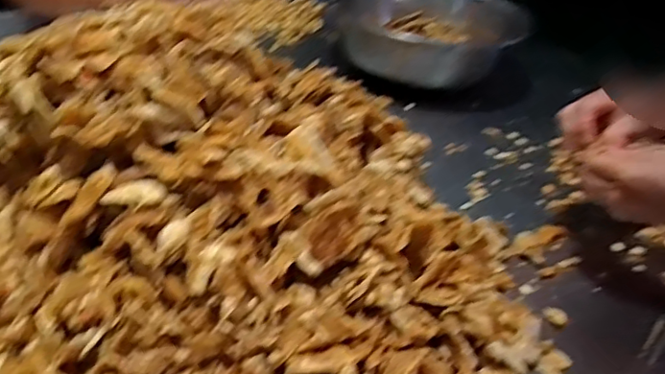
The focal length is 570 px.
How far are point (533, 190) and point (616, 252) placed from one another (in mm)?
128

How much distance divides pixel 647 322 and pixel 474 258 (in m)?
0.18

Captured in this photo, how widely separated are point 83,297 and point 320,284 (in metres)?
0.20

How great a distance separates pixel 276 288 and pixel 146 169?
0.15 m

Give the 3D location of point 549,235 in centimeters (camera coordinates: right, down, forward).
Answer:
(23.0, 5.6, 66.5)

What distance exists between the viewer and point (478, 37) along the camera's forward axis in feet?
3.37

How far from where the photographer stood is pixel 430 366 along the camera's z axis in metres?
0.48

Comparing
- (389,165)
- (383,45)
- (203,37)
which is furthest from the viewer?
(383,45)

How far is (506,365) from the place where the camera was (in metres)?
0.52

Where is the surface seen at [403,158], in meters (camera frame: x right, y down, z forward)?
(0.078, -0.031, 0.701)

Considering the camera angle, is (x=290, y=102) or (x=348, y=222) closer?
(x=348, y=222)

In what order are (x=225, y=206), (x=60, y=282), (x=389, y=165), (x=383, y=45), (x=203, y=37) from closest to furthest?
(x=60, y=282) < (x=225, y=206) < (x=203, y=37) < (x=389, y=165) < (x=383, y=45)

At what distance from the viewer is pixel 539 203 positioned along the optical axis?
29.15 inches

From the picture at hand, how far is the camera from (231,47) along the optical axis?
0.56 meters

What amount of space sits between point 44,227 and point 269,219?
192mm

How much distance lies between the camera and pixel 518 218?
2.302 feet

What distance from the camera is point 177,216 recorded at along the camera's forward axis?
19.20 inches

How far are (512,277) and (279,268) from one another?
0.877 feet

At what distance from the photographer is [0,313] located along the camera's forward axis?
0.43 meters

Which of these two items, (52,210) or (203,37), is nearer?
(52,210)

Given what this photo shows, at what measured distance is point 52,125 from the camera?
0.46 metres

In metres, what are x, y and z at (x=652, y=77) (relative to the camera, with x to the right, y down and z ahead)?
(0.386, -0.131, 0.798)

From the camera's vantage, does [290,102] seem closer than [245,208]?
No
